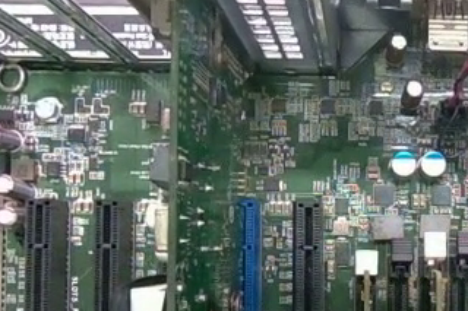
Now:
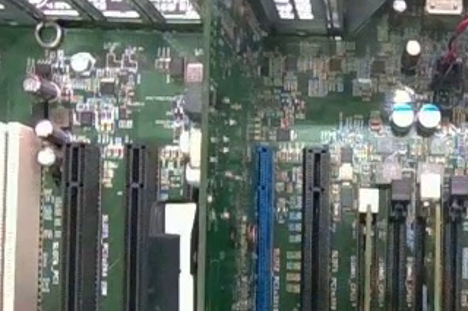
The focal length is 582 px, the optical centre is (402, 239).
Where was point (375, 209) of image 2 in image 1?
[373, 271]
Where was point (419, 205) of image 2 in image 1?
[422, 263]
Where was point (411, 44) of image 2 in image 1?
[412, 85]
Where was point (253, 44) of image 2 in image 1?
[235, 90]
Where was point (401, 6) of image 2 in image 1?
[400, 43]
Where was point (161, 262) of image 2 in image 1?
out of view
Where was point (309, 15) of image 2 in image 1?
[297, 54]
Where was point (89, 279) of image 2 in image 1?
out of view
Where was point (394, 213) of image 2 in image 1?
[394, 274]
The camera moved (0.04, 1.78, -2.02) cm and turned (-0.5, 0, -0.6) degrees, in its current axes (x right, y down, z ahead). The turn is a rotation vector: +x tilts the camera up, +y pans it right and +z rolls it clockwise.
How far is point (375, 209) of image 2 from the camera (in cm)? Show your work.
In image 1: (373, 271)
Lens distortion: small
Without the rotation = (373, 271) rotated by (0.5, 0, 0.6) degrees = (373, 266)
Shift in y = 266 - 209 = 57 px
Pixels from centre = 266 - 239 = 27 px
Depth = (focal length * move down - pixels from centre * move ahead) / shift = (582 * 1.78 - 27 * (-2.02)) / 57 = (1035.96 - (-54.54)) / 57 = 1090.5 / 57 = 19.1 cm
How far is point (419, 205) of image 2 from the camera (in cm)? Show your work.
In image 1: (422, 263)
Lens distortion: small
Without the rotation = (422, 263) rotated by (0.5, 0, 0.6) degrees = (422, 258)
Shift in y = 258 - 205 = 53 px
Pixels from centre = 258 - 239 = 19 px
Depth = (focal length * move down - pixels from centre * move ahead) / shift = (582 * 1.78 - 19 * (-2.02)) / 53 = (1035.96 - (-38.38)) / 53 = 1074.34 / 53 = 20.3 cm
